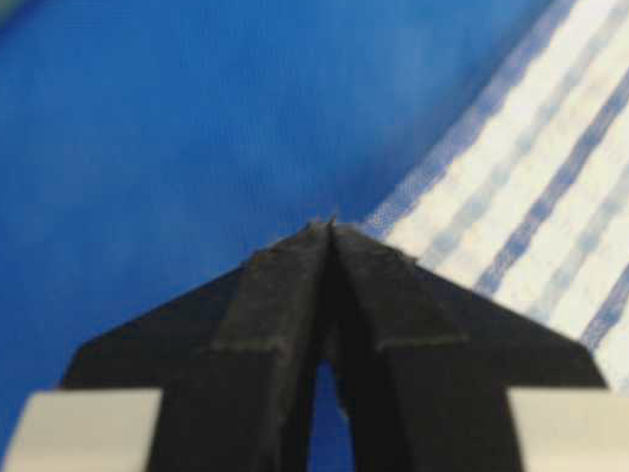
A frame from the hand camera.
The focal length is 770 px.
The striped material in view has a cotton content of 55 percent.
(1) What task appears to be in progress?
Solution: Possibly handling fabric with a gripper.
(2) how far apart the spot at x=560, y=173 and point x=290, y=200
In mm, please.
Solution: Measured point to point, the spot at x=560, y=173 and point x=290, y=200 are 70 millimetres apart.
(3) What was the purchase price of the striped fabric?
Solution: Cannot be determined from the photo.
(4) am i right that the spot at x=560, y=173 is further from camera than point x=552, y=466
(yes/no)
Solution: Yes.
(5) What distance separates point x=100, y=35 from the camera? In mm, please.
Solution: The depth of point x=100, y=35 is 212 millimetres.
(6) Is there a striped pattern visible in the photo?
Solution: Yes, a striped pattern is visible in the photo.
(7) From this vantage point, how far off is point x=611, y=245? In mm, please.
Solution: The distance from the camera to point x=611, y=245 is 197 millimetres.
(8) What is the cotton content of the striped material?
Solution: The cotton content of the striped material is 55 percent.
